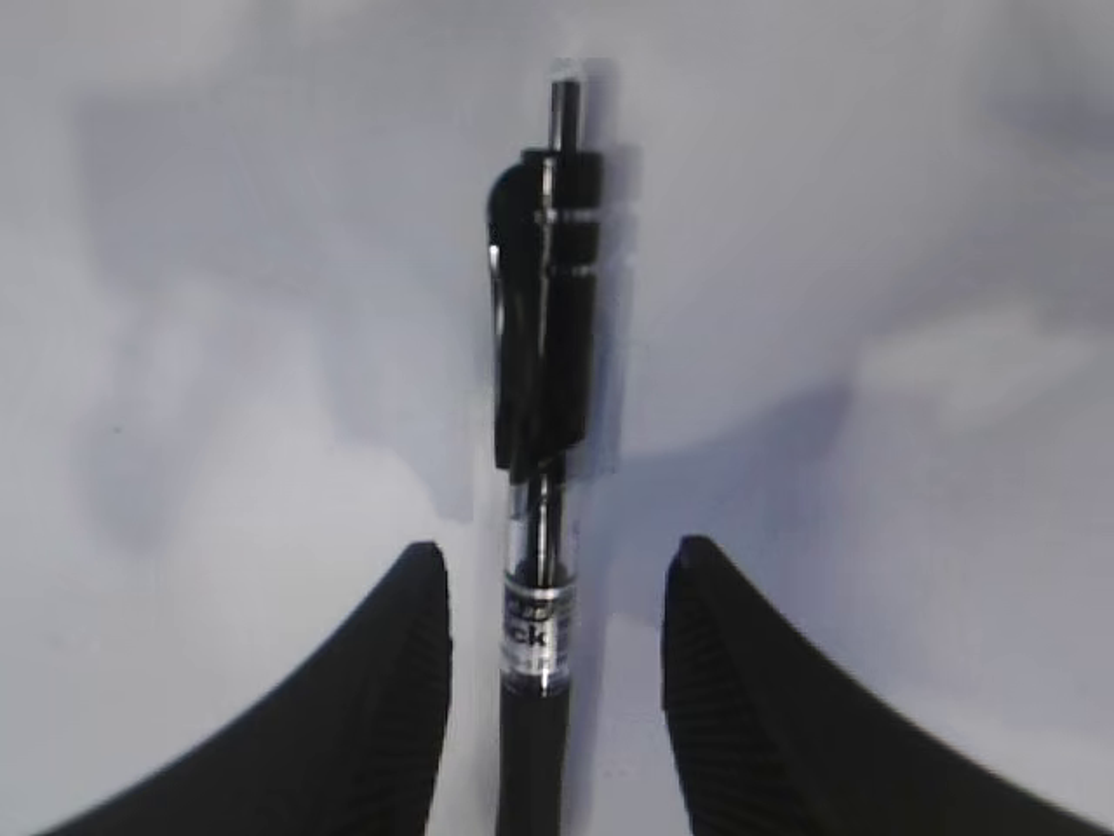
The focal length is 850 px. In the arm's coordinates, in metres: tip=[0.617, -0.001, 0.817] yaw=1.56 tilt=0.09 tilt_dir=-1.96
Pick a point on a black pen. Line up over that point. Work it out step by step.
Black pen: pixel (549, 349)
Spot straight below the gripper: (557, 521)
Offset right in the image ≈ -0.001 m
Offset up in the image ≈ 0.027 m
Image right, in the arm's axes = (cos(yaw), sin(yaw)) = (cos(1.56), sin(1.56)) = (0.011, 1.000)
Image up, in the arm's axes = (-sin(yaw), cos(yaw)) = (-1.000, 0.011)
Move = offset right × image right + offset up × image up = -0.001 × (0.011, 1.000) + 0.027 × (-1.000, 0.011) = (-0.027, -0.001) m
Goal = tip + move = (0.617, -0.001) + (-0.027, -0.001) = (0.590, -0.002) m
Distance to move = √((-0.027)² + (-0.001)²) = 0.027 m
Lined up before moving (within 0.02 m)? 0.027 ≥ 0.02, so no
